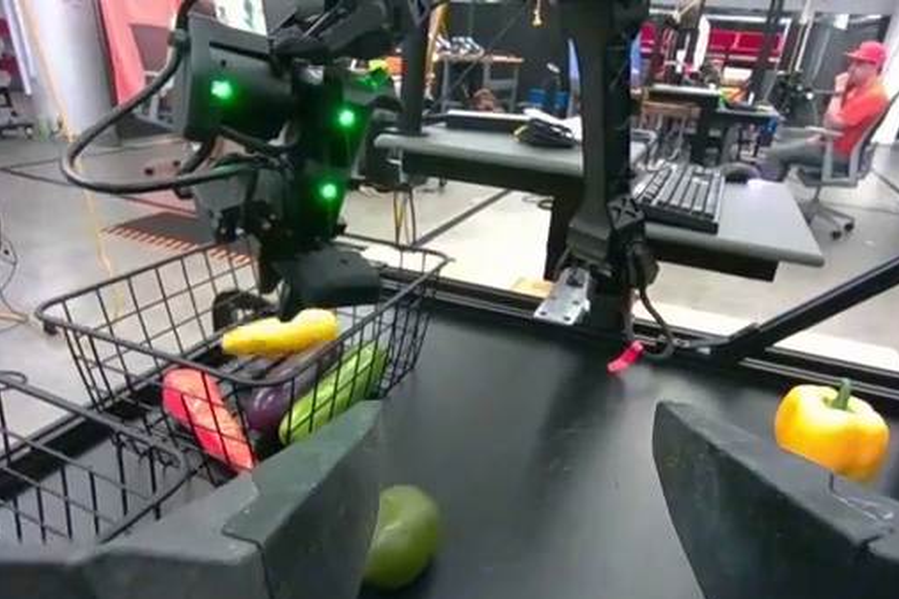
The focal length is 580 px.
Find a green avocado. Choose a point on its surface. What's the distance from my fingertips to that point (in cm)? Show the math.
Where the fingertips would meet: at (522, 424), depth: about 11.0 cm
Green avocado: at (403, 536), depth: about 35.5 cm
Ahead = object depth - fingertip depth = 35.5 - 11.0 = 24.5 cm
Right of the fingertips: about -5.1 cm
Down from the fingertips: about 11.2 cm
Distance = sqrt(ahead^2 + right^2 + down^2) = sqrt(24.5^2 + (-5.1)^2 + 11.2^2) = 27.4 cm
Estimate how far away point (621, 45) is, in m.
0.523
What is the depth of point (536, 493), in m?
0.453
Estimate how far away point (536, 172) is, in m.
1.040
